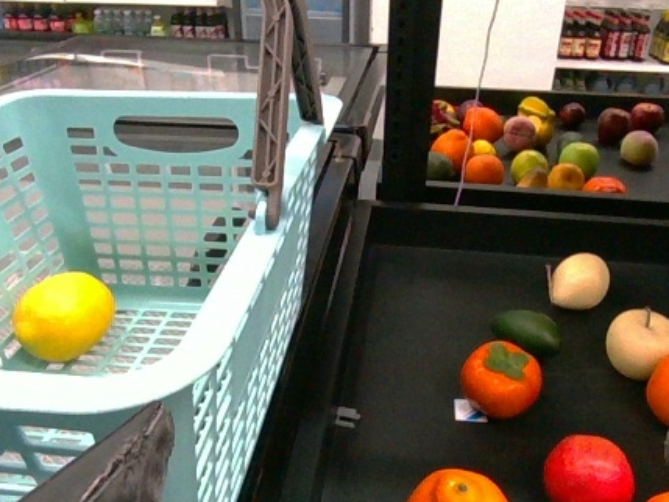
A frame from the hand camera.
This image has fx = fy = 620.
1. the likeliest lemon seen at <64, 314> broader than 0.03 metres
Yes
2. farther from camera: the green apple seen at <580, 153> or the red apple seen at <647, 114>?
The red apple
